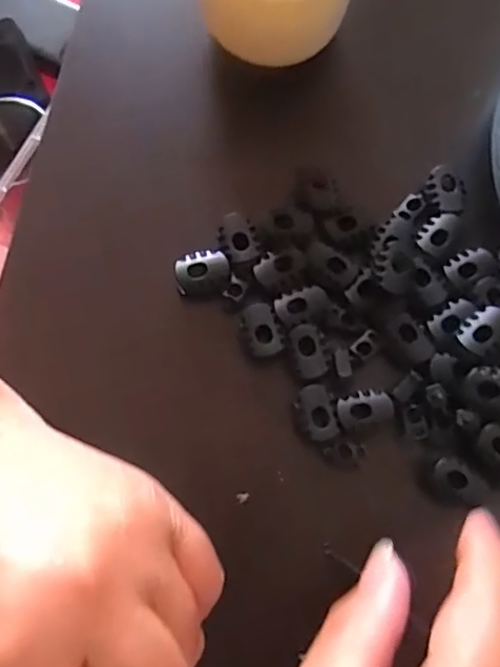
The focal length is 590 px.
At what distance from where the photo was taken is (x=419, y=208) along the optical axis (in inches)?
9.95

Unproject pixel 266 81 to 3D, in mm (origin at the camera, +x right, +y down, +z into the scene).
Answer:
(10, -161, 389)

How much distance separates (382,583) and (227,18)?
0.739ft

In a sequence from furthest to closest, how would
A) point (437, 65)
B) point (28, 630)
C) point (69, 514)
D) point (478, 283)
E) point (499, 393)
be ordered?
point (437, 65) → point (478, 283) → point (499, 393) → point (69, 514) → point (28, 630)

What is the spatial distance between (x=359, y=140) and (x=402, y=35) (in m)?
0.075

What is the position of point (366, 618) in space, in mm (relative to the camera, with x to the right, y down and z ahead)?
(33, 80, 164)

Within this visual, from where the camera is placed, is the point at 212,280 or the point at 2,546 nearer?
the point at 2,546

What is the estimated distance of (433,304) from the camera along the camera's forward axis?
0.240 metres

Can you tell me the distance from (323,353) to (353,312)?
0.022 m

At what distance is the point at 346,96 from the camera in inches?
15.80

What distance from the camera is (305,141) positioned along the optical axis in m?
0.430

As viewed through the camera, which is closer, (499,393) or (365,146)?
(499,393)

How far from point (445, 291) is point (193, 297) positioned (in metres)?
0.102

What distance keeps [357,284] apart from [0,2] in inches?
23.79

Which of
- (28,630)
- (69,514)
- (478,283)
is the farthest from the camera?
(478,283)

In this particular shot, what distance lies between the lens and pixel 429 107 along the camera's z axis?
0.406 metres

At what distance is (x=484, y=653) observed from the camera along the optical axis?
0.133m

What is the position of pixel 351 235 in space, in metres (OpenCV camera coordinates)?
(0.042, -0.040, 0.247)

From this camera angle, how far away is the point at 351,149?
434mm

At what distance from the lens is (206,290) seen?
9.48 inches

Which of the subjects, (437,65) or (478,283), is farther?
(437,65)

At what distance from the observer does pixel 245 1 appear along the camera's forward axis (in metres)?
0.239

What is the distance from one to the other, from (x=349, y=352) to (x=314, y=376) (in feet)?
0.062
